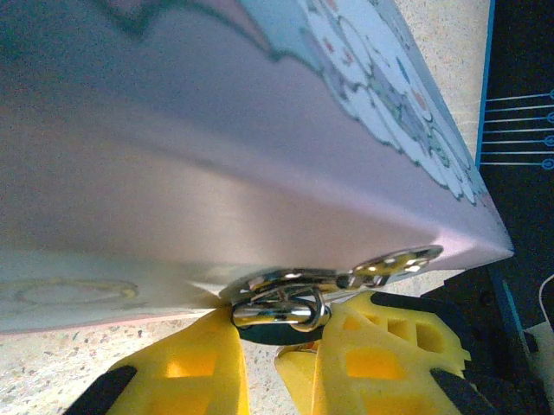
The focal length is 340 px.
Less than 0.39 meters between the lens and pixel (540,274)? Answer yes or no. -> no
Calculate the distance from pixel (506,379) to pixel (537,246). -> approx. 0.553 meters
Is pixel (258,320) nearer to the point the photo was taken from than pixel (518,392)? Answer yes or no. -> yes
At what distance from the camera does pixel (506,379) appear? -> approx. 0.125 meters
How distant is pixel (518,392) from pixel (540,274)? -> approx. 0.563 meters
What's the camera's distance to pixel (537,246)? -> approx. 0.555 meters
